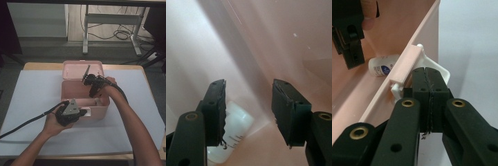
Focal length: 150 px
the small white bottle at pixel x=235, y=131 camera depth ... 14.9 centimeters
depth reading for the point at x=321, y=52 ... 17.4 centimeters
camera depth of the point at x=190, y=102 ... 15.0 centimeters
